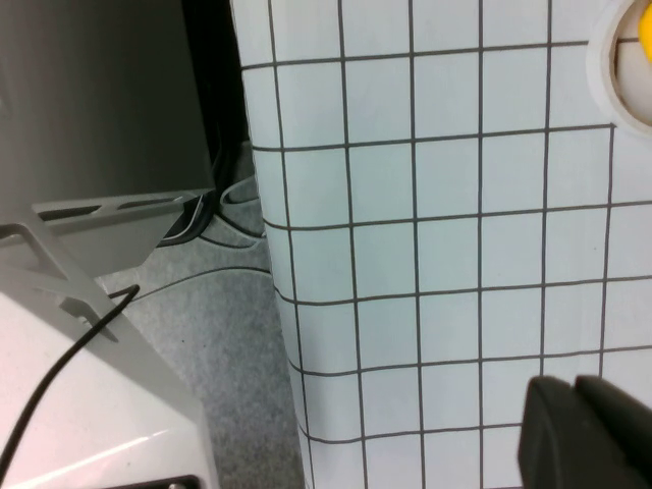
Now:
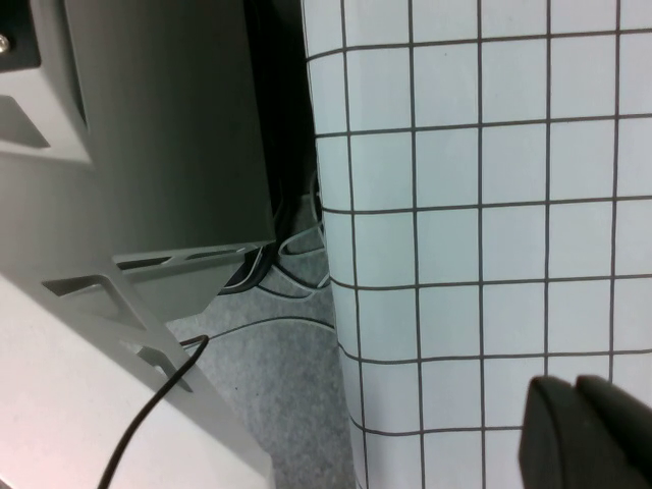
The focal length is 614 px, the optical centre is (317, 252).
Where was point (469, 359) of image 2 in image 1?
[404, 297]
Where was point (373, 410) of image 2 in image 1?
[310, 351]
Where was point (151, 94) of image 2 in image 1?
[67, 29]
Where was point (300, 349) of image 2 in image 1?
[246, 299]
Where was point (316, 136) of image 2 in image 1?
[242, 68]
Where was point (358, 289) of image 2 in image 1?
[291, 230]
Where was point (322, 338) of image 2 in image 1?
[268, 287]
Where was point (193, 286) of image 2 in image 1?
[129, 238]
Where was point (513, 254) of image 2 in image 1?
[447, 189]
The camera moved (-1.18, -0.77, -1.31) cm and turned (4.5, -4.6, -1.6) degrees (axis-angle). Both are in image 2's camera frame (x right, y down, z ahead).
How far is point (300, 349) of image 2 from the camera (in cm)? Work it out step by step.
Match in image 1: (246, 299)
Lens distortion: small
Without the rotation = (246, 299) rotated by (-4.5, 4.6, 1.6) degrees = (293, 346)
Parallax in x = 293 − 300 = -7 px, too small to triangulate
Depth by eye ≈ 114.7 cm
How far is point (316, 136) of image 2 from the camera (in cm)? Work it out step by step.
Match in image 1: (242, 68)
Lens distortion: small
Without the rotation = (242, 68) rotated by (-4.5, 4.6, 1.6) degrees = (297, 119)
Parallax in x = 297 − 316 = -19 px
Pixels from centre = 297 − 317 = -20 px
Depth = (focal length × move right − pixels from centre × move ahead) ÷ parallax = (614 × (-1.18) − (-20) × (-1.31)) ÷ (-19) = (-724.52 − 26.2) ÷ (-19) = -750.72 ÷ (-19) = 39.5 cm
